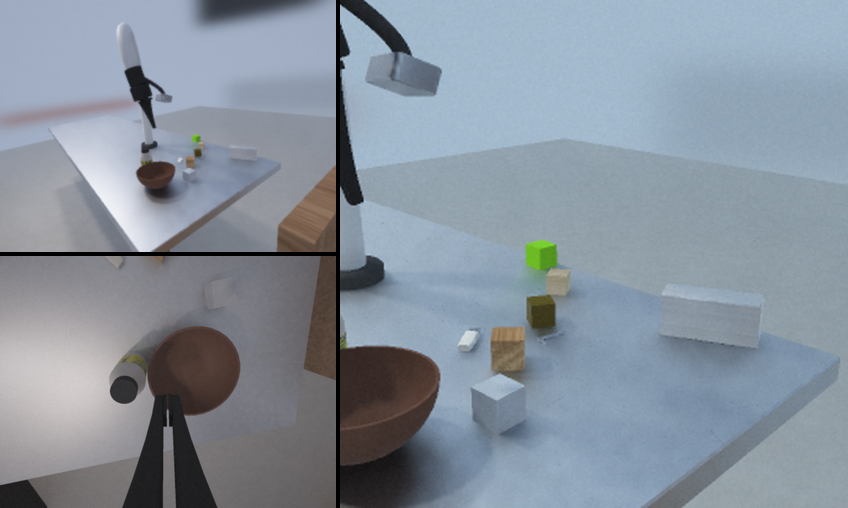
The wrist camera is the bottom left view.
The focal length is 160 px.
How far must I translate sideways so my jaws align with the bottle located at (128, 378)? 4.3 centimetres left
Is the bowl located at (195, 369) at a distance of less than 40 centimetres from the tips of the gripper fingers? Yes
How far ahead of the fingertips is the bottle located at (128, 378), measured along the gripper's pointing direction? Around 7.9 centimetres
